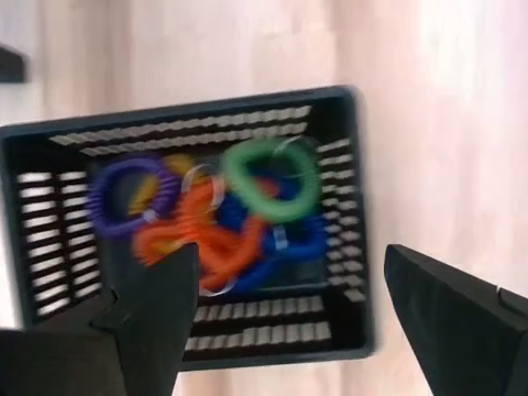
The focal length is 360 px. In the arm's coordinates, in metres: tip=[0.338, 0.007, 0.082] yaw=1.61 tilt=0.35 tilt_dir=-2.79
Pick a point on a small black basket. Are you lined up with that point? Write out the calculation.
Small black basket: pixel (342, 209)
Spot straight below the gripper: (300, 234)
Gap right in the image ≈ 0.021 m
Gap up in the image ≈ 0.014 m
Image right, in the arm's axes = (cos(yaw), sin(yaw)) = (cos(1.61), sin(1.61)) = (-0.039, 0.999)
Image up, in the arm's axes = (-sin(yaw), cos(yaw)) = (-0.999, -0.039)
Move = gap right × image right + gap up × image up = 0.021 × (-0.039, 0.999) + 0.014 × (-0.999, -0.039) = (-0.015, 0.020) m
Goal = tip + move = (0.338, 0.007) + (-0.015, 0.020) = (0.323, 0.027) m
Distance to move = √((-0.015)² + 0.020²) = 0.025 m
Lined up (within 0.02 m)? 0.025 ≥ 0.02, so no
